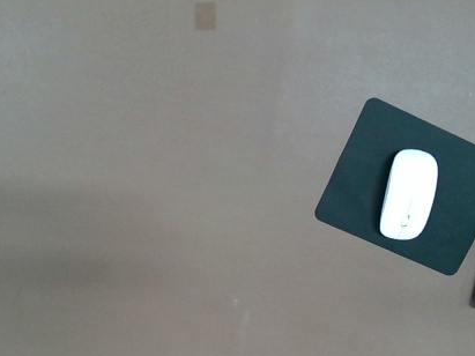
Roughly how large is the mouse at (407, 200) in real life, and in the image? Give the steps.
Real size ≈ 11.2 cm
Edge pixels: (399, 239), (419, 150)
Apparent size = √((419 - 399)² + (239 - 150)²) = 91 px
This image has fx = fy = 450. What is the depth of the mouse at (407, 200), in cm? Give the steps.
Distance = focal length × real size / apparent size = 450 × 11.2 / 91 = 55.4 cm
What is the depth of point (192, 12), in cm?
51.2
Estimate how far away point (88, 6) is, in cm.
50.8
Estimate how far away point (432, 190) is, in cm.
53.9
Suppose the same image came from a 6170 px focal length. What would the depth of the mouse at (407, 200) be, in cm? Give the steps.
Distance = focal length × real size / apparent size = 6170 × 11.2 / 91 = 759.4 cm
